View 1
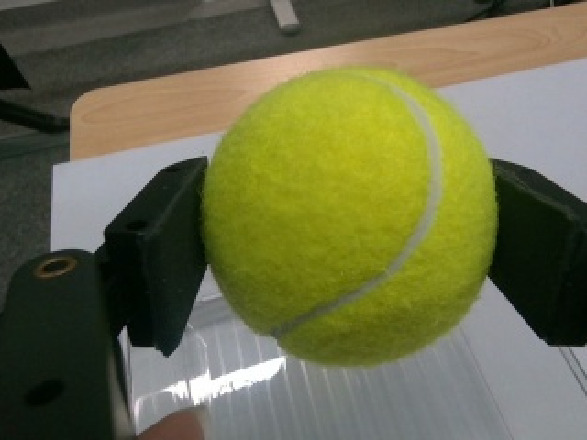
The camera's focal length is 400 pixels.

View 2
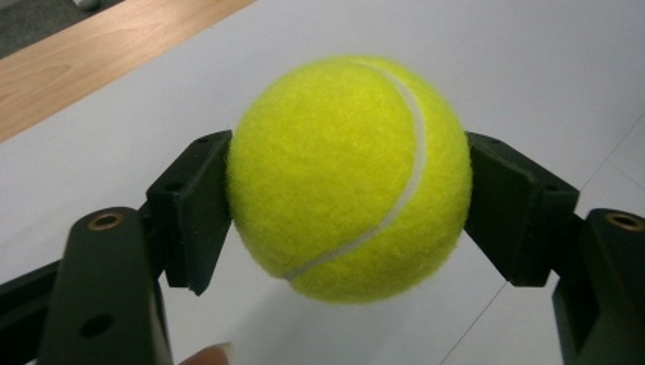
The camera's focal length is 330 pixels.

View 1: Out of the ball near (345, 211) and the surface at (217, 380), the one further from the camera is the surface at (217, 380).
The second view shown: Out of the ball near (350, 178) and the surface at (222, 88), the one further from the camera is the surface at (222, 88).
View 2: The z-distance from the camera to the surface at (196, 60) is 0.265 metres.
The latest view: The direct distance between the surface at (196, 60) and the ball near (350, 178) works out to 0.237 metres.
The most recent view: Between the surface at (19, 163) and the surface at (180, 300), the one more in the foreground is the surface at (180, 300).
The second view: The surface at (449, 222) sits 0.084 metres from the camera.
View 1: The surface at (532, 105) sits 0.310 metres from the camera.
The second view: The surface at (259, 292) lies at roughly 0.196 metres from the camera.
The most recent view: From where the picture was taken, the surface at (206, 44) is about 0.272 metres away.
